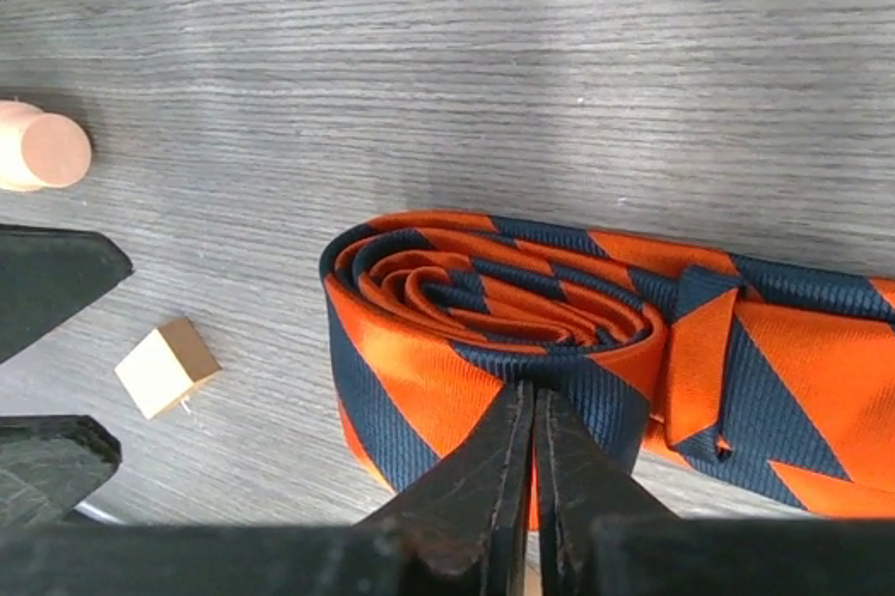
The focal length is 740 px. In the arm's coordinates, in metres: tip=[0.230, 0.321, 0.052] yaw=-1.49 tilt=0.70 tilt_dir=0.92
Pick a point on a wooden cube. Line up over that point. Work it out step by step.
Wooden cube: pixel (166, 366)
Where the gripper would land: (620, 331)
Error right in the image ≈ -0.179 m
Error up in the image ≈ -0.055 m
Image right, in the arm's axes = (cos(yaw), sin(yaw)) = (cos(-1.49), sin(-1.49)) = (0.081, -0.997)
Image up, in the arm's axes = (-sin(yaw), cos(yaw)) = (0.997, 0.081)
Move = error right × image right + error up × image up = -0.179 × (0.081, -0.997) + (-0.055) × (0.997, 0.081) = (-0.069, 0.174) m
Goal = tip + move = (0.230, 0.321) + (-0.069, 0.174) = (0.161, 0.495) m
Distance to move = √((-0.069)² + 0.174²) = 0.187 m
Already lined up (within 0.02 m)? 0.187 ≥ 0.02, so no
